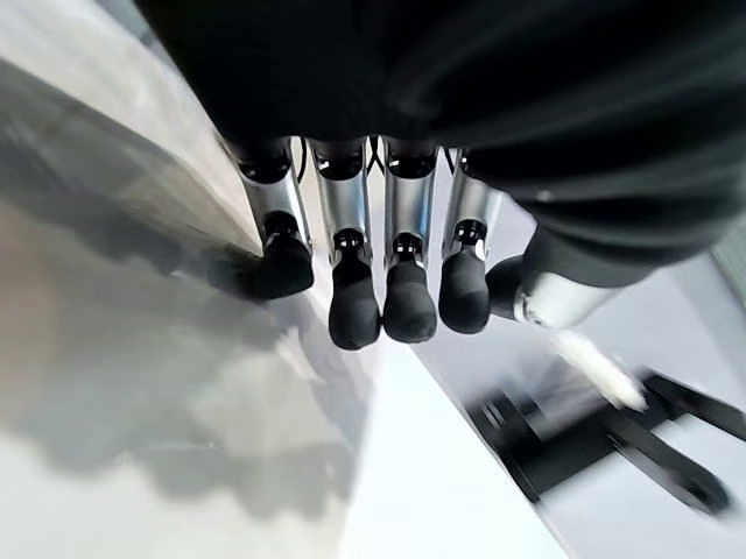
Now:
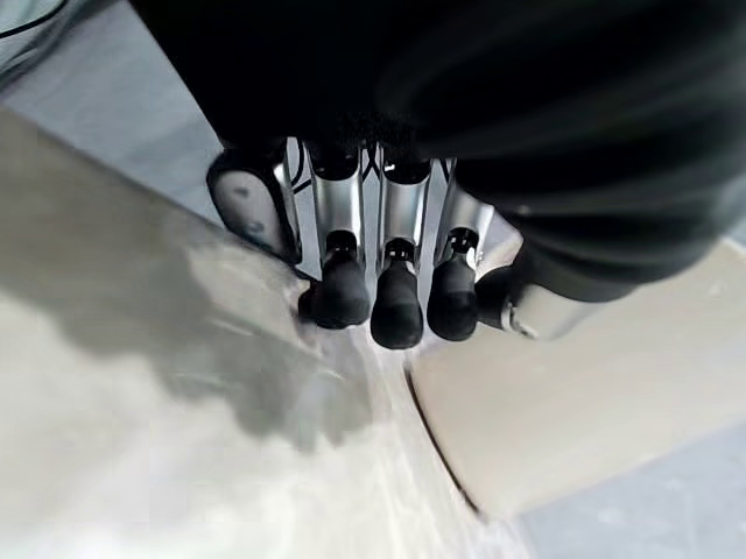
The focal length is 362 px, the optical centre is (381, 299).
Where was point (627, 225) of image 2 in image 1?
on the gripper
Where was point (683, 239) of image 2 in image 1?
on the gripper
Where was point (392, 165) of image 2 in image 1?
on the gripper
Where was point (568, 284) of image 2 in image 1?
on the gripper
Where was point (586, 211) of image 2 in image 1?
on the gripper
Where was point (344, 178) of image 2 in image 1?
on the gripper
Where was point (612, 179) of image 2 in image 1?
on the gripper
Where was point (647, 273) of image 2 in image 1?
on the gripper
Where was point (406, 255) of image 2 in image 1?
on the gripper
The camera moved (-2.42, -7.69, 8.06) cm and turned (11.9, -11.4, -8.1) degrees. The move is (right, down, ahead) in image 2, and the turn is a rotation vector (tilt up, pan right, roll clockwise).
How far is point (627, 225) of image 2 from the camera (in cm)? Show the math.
Same point in image 1: it moves with the camera, so can't triangulate
Estimated depth ≈ 6.4 cm
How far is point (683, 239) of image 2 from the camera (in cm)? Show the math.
Same point in image 1: it moves with the camera, so can't triangulate
Estimated depth ≈ 6.2 cm
